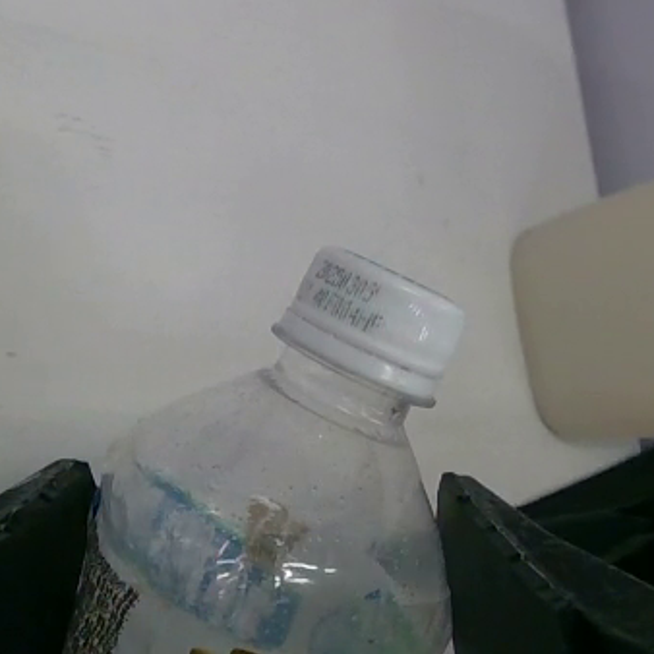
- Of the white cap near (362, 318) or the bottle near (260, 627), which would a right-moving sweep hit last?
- the white cap
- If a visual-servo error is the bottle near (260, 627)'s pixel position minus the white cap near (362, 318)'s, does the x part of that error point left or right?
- left
